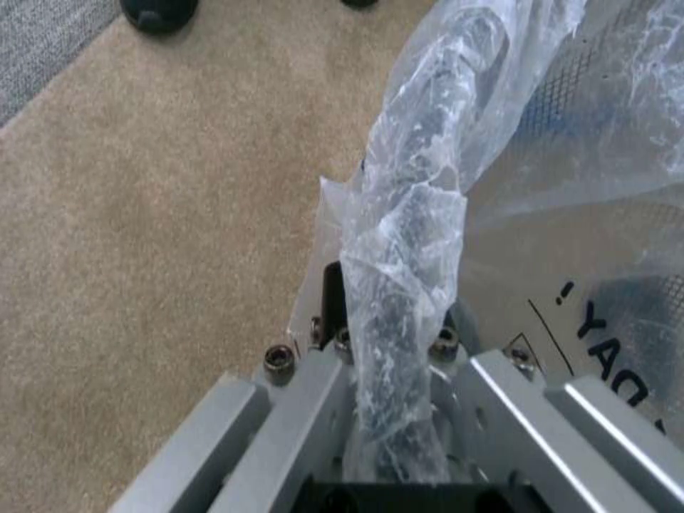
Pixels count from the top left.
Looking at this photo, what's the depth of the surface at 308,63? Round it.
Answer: 0.49 m.
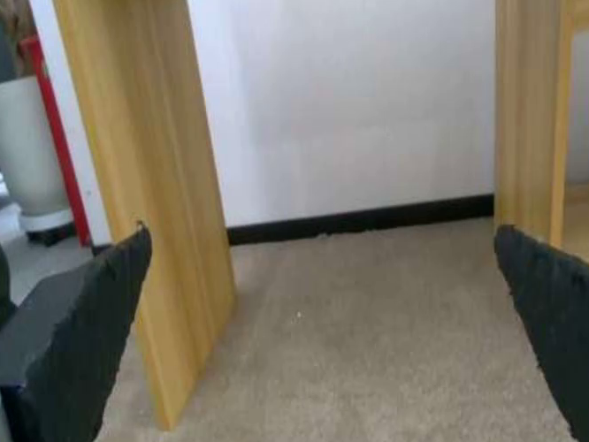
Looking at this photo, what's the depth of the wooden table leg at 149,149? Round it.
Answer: 0.71 m.
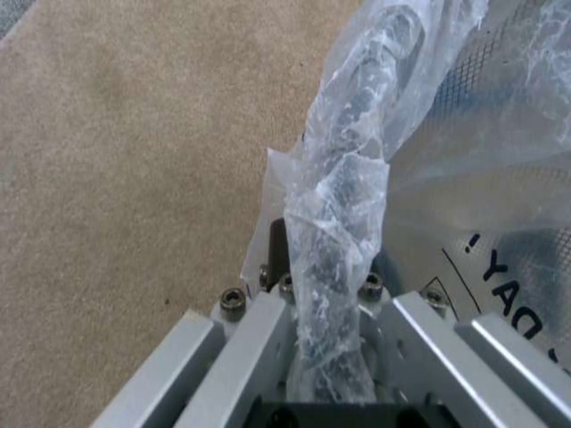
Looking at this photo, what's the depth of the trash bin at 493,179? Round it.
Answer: 0.18 m.
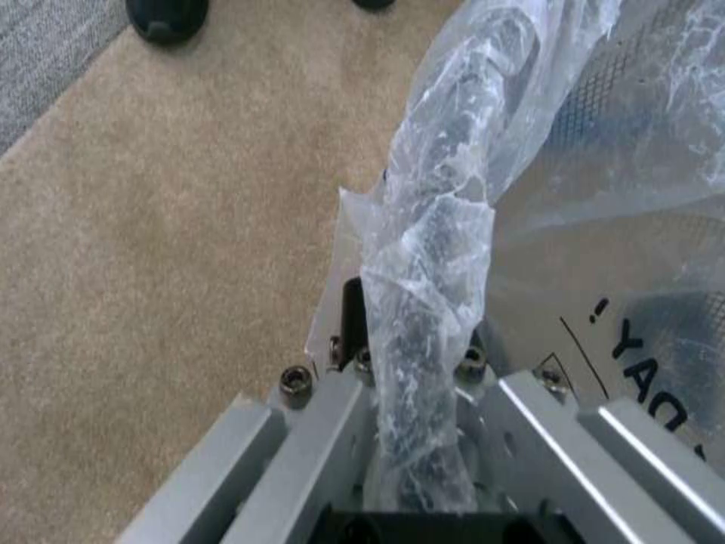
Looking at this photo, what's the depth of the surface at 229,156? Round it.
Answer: 0.43 m.
